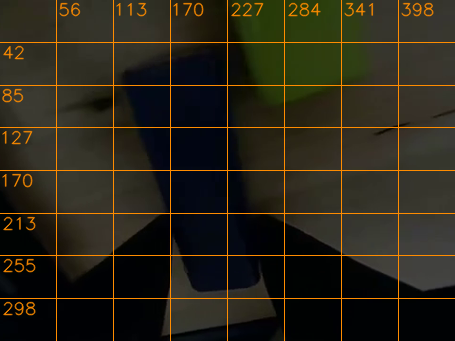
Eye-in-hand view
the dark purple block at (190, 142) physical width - 0.9 inches
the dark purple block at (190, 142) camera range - 3.2 inches
